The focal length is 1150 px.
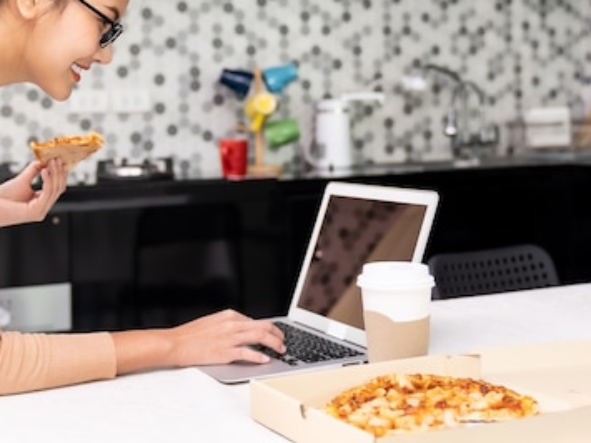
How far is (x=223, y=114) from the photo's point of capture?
439 cm

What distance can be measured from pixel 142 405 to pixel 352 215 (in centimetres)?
64

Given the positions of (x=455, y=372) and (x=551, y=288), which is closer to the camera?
(x=455, y=372)

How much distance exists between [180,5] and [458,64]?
4.26 ft

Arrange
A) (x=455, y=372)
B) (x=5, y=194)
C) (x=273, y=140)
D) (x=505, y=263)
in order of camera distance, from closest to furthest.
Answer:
1. (x=455, y=372)
2. (x=5, y=194)
3. (x=505, y=263)
4. (x=273, y=140)

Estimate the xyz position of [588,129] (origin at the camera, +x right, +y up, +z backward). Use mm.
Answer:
(1265, 399, -4988)

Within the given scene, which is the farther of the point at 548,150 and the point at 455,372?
the point at 548,150

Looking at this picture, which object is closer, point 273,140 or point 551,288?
point 551,288

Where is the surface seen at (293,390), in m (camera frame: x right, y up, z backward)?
(0.00, -0.20, -1.33)

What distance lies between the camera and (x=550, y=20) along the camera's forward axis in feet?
16.9

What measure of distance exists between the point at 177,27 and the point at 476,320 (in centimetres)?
259

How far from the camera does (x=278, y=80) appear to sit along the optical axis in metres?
4.37

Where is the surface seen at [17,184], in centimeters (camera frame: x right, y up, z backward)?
(-49, 7, -200)

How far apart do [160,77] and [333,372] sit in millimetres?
3058

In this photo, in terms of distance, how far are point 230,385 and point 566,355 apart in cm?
45

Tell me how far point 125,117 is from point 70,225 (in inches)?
35.0

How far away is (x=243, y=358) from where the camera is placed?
164 cm

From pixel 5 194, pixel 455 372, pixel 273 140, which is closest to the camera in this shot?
pixel 455 372

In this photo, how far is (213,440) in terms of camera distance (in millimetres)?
1285

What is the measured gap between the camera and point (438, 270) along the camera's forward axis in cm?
271

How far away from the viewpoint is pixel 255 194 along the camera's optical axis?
3.74 meters

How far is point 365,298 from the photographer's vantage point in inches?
63.6

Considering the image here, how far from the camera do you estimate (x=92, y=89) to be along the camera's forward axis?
416 cm
